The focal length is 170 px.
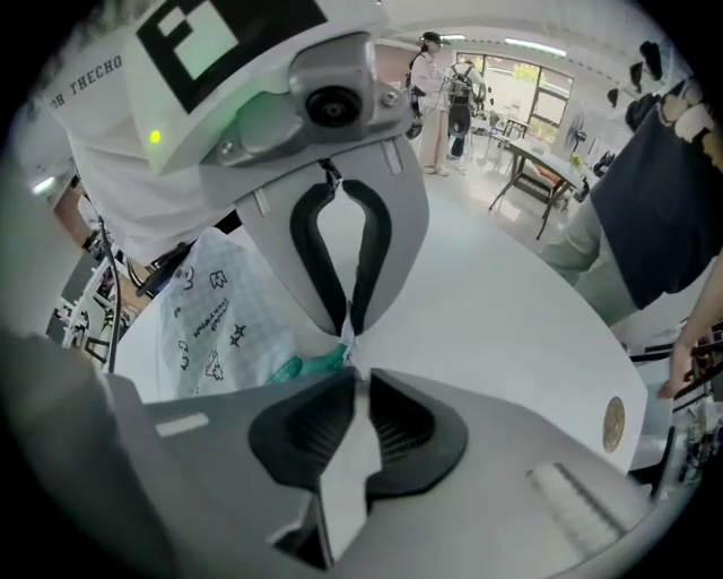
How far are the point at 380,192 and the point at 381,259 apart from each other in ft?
0.13

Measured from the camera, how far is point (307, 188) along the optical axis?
3.31 inches

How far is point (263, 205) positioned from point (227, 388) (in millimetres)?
126

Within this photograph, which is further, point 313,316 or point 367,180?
point 313,316

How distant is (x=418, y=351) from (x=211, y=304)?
0.18 m

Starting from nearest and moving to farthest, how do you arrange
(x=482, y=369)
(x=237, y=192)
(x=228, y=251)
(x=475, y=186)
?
1. (x=237, y=192)
2. (x=482, y=369)
3. (x=228, y=251)
4. (x=475, y=186)

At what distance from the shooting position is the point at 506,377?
0.09 metres

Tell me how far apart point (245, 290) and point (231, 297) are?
14 millimetres

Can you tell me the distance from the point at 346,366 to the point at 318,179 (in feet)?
0.37

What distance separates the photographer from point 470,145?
73.81 inches

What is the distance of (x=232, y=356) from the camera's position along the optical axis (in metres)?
0.10

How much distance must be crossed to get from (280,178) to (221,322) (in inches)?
4.74

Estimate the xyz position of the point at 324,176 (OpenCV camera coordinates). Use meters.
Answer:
(-0.022, -0.059, 0.082)

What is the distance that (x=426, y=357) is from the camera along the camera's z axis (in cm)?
10.9

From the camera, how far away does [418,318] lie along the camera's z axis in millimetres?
125

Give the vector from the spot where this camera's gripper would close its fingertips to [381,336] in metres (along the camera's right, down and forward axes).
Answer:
(0.018, -0.016, 0.014)

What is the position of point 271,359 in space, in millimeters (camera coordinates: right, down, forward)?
(-65, 51, 103)

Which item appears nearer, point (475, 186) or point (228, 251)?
point (228, 251)

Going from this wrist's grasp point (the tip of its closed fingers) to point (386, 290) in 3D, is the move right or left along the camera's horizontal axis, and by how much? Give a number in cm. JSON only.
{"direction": "right", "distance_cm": 2.1}

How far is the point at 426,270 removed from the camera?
5.79 inches

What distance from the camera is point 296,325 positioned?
129mm

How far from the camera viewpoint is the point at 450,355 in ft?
0.35

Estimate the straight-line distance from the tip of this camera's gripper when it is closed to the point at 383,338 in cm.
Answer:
2.8

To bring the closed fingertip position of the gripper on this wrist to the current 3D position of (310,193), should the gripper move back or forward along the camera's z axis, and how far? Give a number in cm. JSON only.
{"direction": "back", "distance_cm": 2.1}

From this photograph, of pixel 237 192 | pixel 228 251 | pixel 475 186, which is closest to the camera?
pixel 237 192

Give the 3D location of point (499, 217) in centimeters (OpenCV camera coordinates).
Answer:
(127.6, -64.5, 130.3)
